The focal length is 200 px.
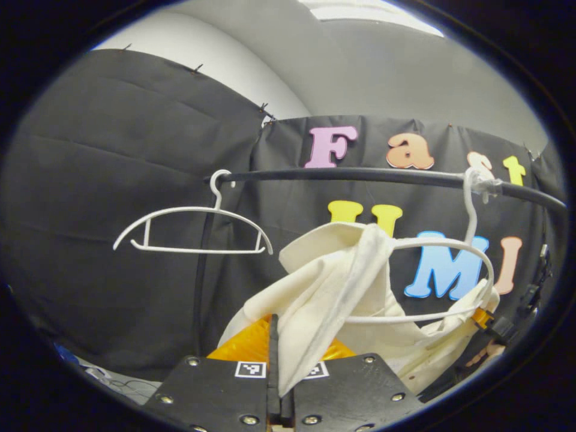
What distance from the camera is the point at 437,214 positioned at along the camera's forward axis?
2.227ft

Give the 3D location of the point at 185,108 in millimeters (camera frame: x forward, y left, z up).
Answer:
(804, 563, 690)

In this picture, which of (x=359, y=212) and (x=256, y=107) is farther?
(x=256, y=107)

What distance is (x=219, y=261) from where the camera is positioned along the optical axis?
1.004 metres

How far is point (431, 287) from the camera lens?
56.9cm

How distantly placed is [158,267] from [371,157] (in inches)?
49.15

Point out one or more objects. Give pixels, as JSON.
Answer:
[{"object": "garment", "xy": [363, 268]}]

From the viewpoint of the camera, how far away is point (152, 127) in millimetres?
676

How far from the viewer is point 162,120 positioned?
2.345ft

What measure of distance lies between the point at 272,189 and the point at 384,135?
0.742 m

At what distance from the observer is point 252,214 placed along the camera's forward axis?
41.29 inches

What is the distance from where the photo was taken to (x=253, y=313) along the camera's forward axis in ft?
0.406

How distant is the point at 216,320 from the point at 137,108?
55.07 inches

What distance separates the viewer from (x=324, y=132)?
104.4cm

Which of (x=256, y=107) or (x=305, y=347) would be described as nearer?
(x=305, y=347)

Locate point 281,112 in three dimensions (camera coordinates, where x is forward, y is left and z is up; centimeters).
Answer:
(214.1, 7.1, 151.5)

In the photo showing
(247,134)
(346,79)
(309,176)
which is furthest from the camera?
(346,79)

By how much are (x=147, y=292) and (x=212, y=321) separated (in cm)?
45.2
